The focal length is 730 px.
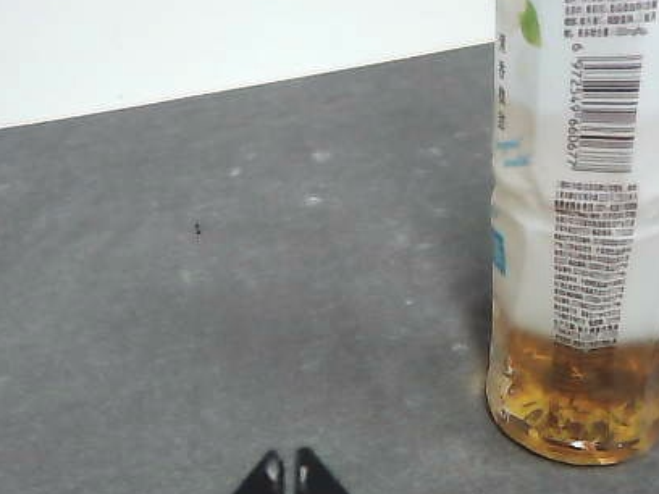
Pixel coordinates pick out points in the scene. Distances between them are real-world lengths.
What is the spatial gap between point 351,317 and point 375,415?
0.232 ft

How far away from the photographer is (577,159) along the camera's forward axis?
210mm

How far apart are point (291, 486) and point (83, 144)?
1.624 feet

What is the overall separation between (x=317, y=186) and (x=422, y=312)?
0.531 ft

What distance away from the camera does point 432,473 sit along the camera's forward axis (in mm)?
268

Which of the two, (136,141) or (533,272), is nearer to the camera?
(533,272)

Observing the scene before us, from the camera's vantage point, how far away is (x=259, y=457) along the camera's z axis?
0.928 ft

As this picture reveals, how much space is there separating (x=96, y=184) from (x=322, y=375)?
292mm

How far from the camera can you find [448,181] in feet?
1.56

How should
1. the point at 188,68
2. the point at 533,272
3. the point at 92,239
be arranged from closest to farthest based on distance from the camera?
the point at 533,272 < the point at 92,239 < the point at 188,68

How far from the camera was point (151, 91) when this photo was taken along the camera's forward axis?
2.229 ft

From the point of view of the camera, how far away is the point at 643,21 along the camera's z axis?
0.19 meters

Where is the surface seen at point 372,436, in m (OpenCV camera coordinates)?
(0.017, 0.075, 0.288)

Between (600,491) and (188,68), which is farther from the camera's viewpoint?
(188,68)

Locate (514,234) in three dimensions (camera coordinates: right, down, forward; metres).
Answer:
(0.058, -0.004, 0.237)

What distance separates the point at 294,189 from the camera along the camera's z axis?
0.49m

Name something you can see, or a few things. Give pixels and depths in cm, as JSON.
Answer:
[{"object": "pale bottle", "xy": [600, 181], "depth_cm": 21.0}]

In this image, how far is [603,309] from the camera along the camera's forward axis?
0.23 metres
